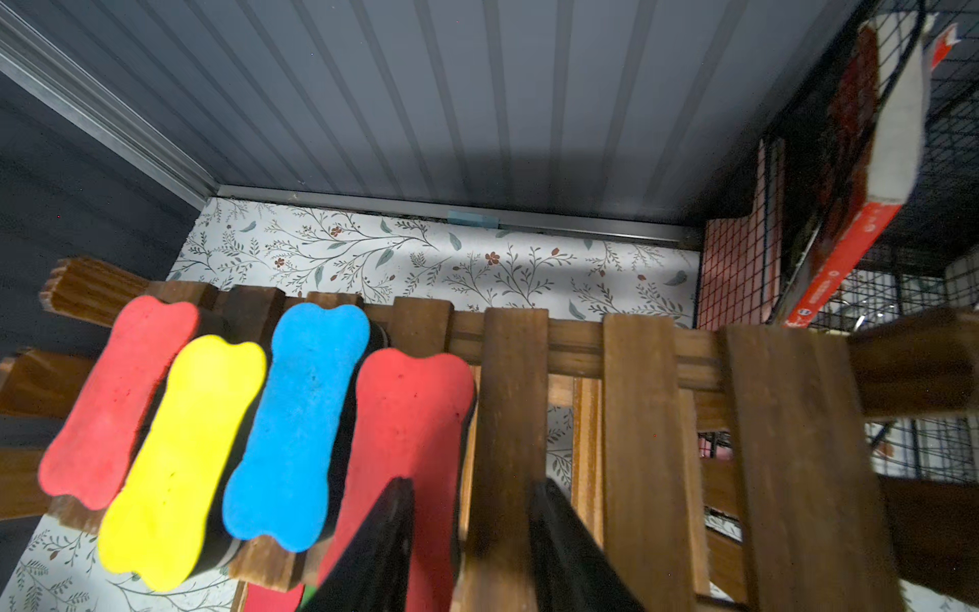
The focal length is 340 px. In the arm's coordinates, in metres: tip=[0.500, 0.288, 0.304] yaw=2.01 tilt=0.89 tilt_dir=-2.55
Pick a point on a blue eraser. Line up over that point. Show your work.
Blue eraser: pixel (277, 491)
Going straight down, the gripper lands at: (487, 491)
Gap right in the picture ≈ -0.061 m
Gap up in the picture ≈ 0.000 m
Picture right, in the arm's axes = (cos(yaw), sin(yaw)) = (cos(2.01), sin(2.01)) = (-0.425, 0.905)
Picture up, in the arm's axes = (-sin(yaw), cos(yaw)) = (-0.905, -0.425)
Move = gap right · picture right + gap up · picture up = -0.061 · (-0.425, 0.905) + 0.000 · (-0.905, -0.425) = (0.026, -0.055) m
Goal = tip + move = (0.500, 0.288) + (0.026, -0.055) = (0.526, 0.233) m
Length of the move = √(0.026² + (-0.055)²) = 0.061 m
Lined up to begin with (within 0.02 m)? 0.061 ≥ 0.02, so no
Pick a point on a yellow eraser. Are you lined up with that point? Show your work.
Yellow eraser: pixel (151, 534)
Going straight down, the gripper lands at: (487, 491)
Gap right in the picture ≈ -0.104 m
Gap up in the picture ≈ -0.012 m
Picture right, in the arm's axes = (cos(yaw), sin(yaw)) = (cos(2.01), sin(2.01)) = (-0.425, 0.905)
Picture up, in the arm's axes = (-sin(yaw), cos(yaw)) = (-0.905, -0.425)
Move = gap right · picture right + gap up · picture up = -0.104 · (-0.425, 0.905) + (-0.012) · (-0.905, -0.425) = (0.055, -0.089) m
Goal = tip + move = (0.500, 0.288) + (0.055, -0.089) = (0.555, 0.199) m
Length of the move = √(0.055² + (-0.089)²) = 0.105 m
Lined up (within 0.02 m)? 0.105 ≥ 0.02, so no
